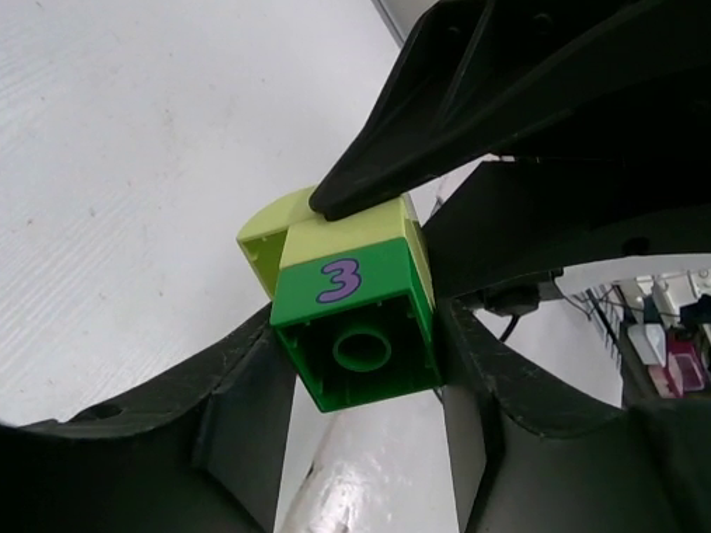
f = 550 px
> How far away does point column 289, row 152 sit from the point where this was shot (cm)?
about 47.4 cm
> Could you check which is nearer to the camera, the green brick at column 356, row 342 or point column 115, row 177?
the green brick at column 356, row 342
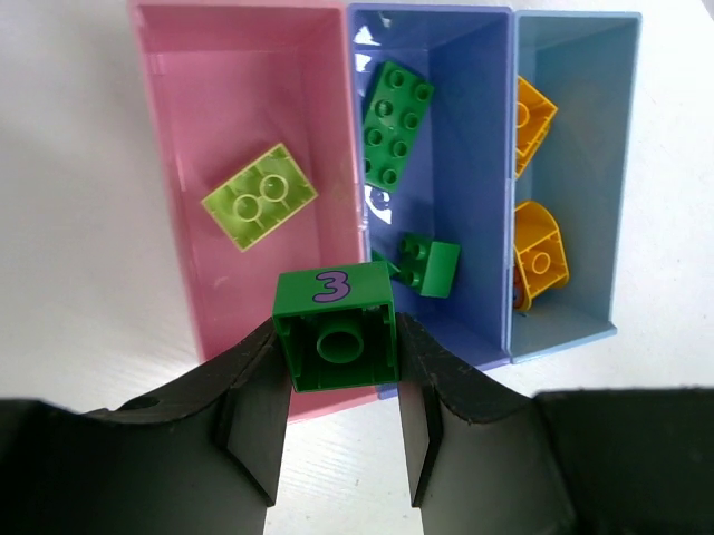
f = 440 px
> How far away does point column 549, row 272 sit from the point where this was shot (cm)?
about 26.5 cm
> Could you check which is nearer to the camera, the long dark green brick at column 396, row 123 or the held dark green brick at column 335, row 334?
the held dark green brick
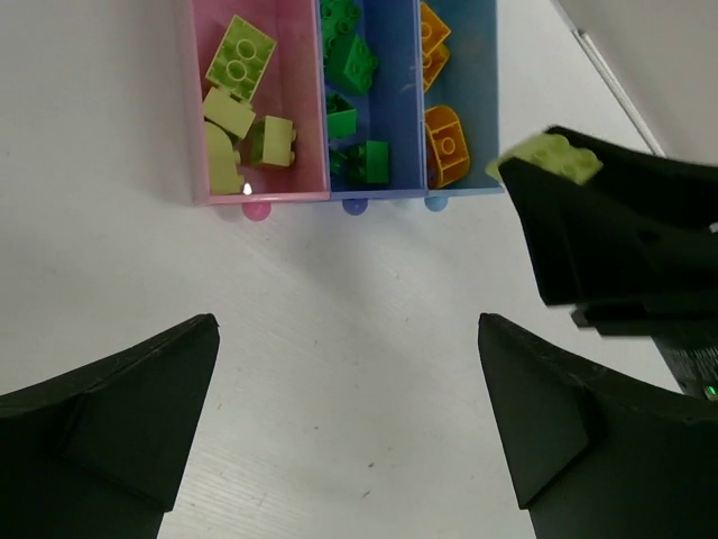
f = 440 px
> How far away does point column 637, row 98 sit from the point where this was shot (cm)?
about 53.3 cm
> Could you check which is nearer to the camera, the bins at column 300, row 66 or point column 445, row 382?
the bins at column 300, row 66
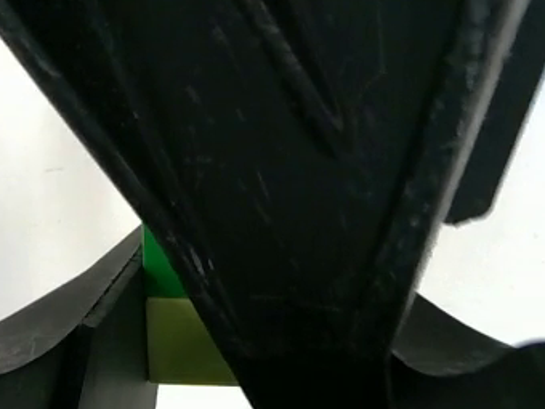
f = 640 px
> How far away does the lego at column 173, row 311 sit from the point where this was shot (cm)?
about 11.6 cm
